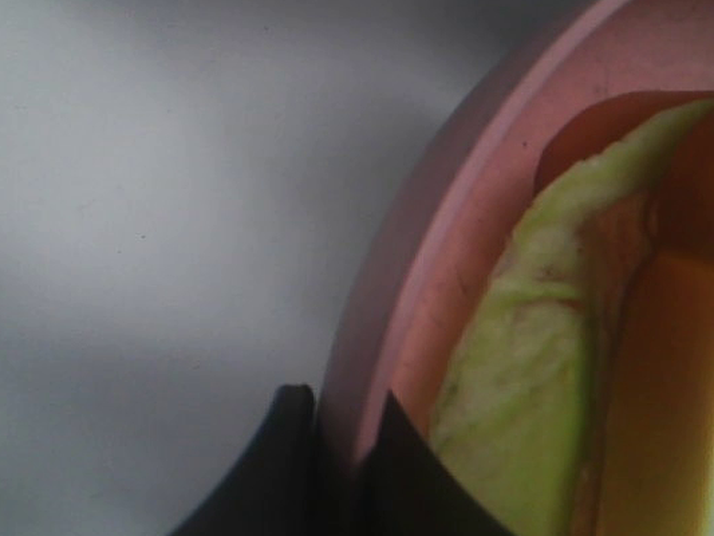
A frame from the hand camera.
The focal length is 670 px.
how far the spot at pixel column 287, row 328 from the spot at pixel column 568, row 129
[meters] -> Measured in 3D, the distance from the spot at pixel column 287, row 328 to the spot at pixel column 568, row 129 is 0.177 meters.
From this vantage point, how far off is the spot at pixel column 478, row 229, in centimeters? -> From the viewpoint of this photo, the spot at pixel column 478, row 229 is 12.3 centimeters away.
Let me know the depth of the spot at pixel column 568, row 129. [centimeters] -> From the lens, the spot at pixel column 568, row 129 is about 12.6 centimeters away.
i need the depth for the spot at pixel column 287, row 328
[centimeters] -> The spot at pixel column 287, row 328 appears at a camera distance of 28.0 centimeters.
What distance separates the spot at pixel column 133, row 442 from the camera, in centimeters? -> From where the picture was taken, the spot at pixel column 133, row 442 is about 26.0 centimeters away.
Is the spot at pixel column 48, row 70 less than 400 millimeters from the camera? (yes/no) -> Yes
